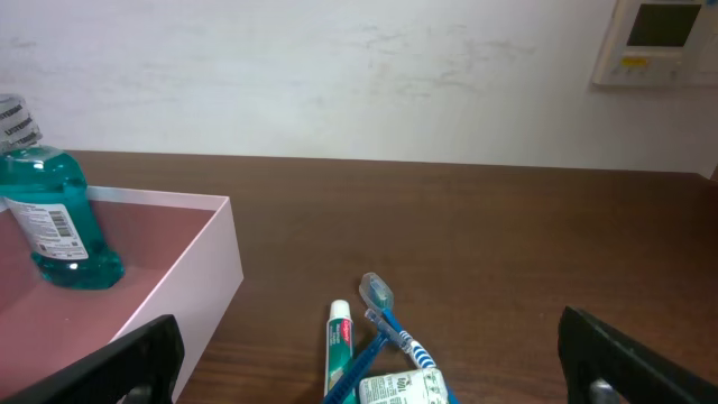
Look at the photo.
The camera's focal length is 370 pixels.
In which direction, rightward or leftward from the camera, would a sideways sweep of the teal bottle near (43,184) bring it into contact with the blue toothbrush near (375,292)? Answer: rightward
For an arm entering from the right edge of the camera's view, which of the teal bottle near (43,184) or the toothpaste tube near (340,326) is first in line? Answer: the toothpaste tube
If the image is covered over from the top downward, is the blue toothbrush near (375,292) hidden before the teal bottle near (43,184)? Answer: no
